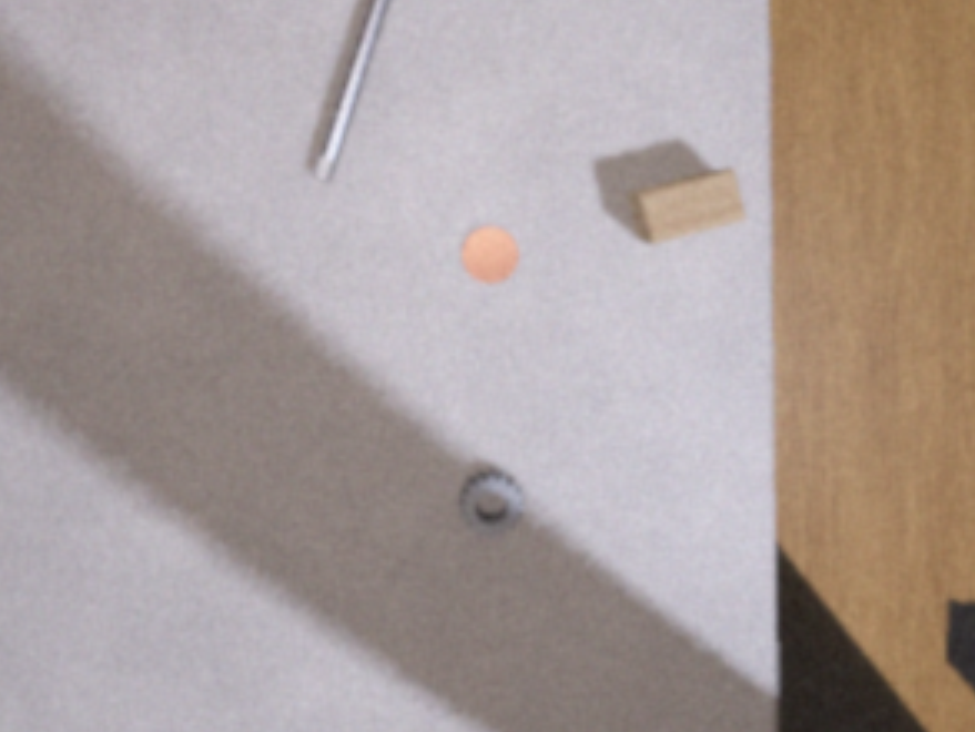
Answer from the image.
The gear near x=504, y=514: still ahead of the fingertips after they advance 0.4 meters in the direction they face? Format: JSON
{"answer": false}
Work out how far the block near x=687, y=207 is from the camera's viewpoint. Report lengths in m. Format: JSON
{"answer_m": 0.341}
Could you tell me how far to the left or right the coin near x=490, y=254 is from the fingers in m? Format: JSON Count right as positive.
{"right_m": 0.001}
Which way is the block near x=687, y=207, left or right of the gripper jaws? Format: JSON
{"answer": "right"}
